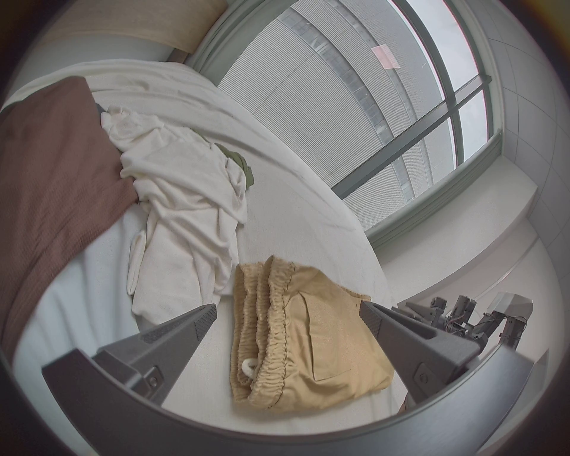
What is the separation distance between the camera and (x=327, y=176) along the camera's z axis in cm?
134.5

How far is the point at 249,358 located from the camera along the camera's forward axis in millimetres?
117

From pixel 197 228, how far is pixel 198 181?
0.058 metres

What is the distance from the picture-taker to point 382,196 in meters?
1.436

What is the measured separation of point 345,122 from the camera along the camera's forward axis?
1012 mm

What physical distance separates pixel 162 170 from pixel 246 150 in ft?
1.100

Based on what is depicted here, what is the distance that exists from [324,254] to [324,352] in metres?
0.274

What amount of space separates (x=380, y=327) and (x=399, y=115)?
5.403 feet

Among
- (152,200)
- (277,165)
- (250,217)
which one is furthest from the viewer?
(277,165)

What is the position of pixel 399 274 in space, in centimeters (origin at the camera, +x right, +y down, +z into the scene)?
(142.7, 57.2, 160.0)

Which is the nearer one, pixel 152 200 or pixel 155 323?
pixel 155 323

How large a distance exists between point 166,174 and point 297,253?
0.871ft

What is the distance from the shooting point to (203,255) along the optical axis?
131 mm

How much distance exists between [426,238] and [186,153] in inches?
91.24

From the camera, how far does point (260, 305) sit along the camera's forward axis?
0.141 meters

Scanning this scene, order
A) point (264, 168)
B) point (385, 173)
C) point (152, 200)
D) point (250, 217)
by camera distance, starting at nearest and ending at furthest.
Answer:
point (152, 200) < point (250, 217) < point (264, 168) < point (385, 173)

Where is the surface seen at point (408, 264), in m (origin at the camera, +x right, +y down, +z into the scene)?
(1.534, 0.450, 1.551)

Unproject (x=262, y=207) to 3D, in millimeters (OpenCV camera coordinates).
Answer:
(-46, -42, 314)

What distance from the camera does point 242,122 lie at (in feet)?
1.745

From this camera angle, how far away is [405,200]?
1.479 metres

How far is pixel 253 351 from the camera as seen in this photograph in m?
0.123

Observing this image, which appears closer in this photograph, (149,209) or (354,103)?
(149,209)
